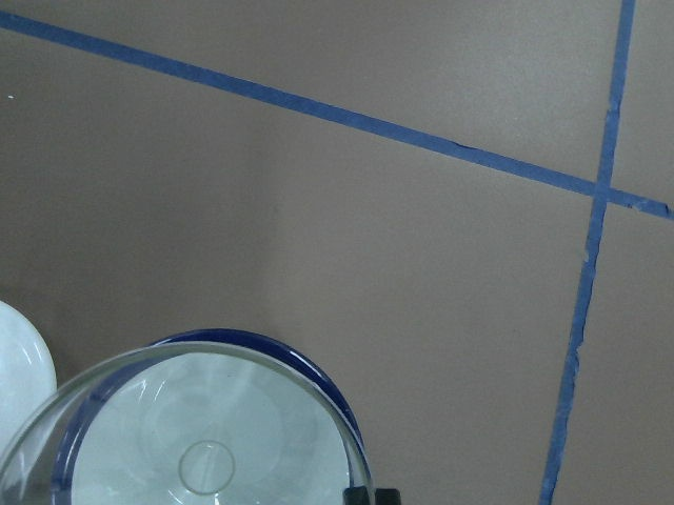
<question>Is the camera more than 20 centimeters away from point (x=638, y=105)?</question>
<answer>Yes.</answer>
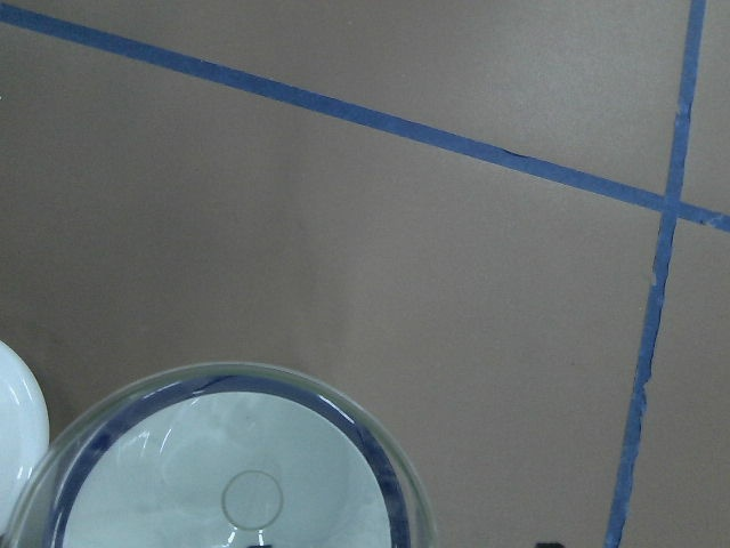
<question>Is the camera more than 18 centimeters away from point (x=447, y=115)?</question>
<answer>Yes.</answer>
